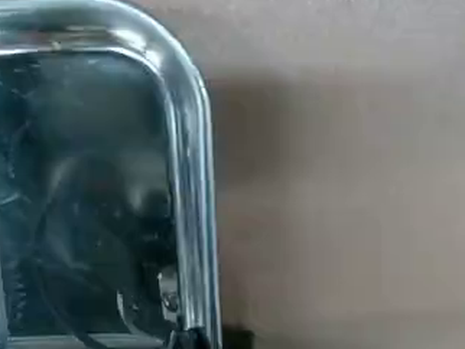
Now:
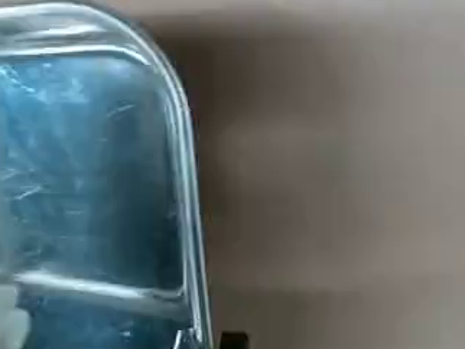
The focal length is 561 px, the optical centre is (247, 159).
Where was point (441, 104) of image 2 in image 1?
[286, 22]
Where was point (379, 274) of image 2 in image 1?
[227, 234]
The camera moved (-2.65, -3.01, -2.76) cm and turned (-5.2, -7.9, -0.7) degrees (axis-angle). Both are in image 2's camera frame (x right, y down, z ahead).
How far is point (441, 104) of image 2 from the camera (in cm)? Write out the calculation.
Match in image 1: (286, 22)
Lens distortion: small
Corrected for the turn = (286, 22) rotated by (5.2, 7.9, 0.7) degrees = (369, -36)
Shift in y = -36 - 104 = -140 px
Pixels from centre = -36 - 159 = -195 px
Depth = (focal length * move down - pixels from centre * move ahead) / shift = (561 * (-3.01) - (-195) * (-2.76)) / (-140) = (-1688.61 - 538.2) / (-140) = -2226.81 / (-140) = 15.9 cm
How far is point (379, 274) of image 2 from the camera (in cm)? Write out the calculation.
Match in image 1: (227, 234)
Lens distortion: small
Corrected for the turn = (227, 234) rotated by (5.2, 7.9, 0.7) degrees = (304, 183)
Shift in y = 183 - 274 = -91 px
Pixels from centre = 183 - 159 = 24 px
Depth = (focal length * move down - pixels from centre * move ahead) / shift = (561 * (-3.01) - 24 * (-2.76)) / (-91) = (-1688.61 - (-66.24)) / (-91) = -1622.37 / (-91) = 17.8 cm
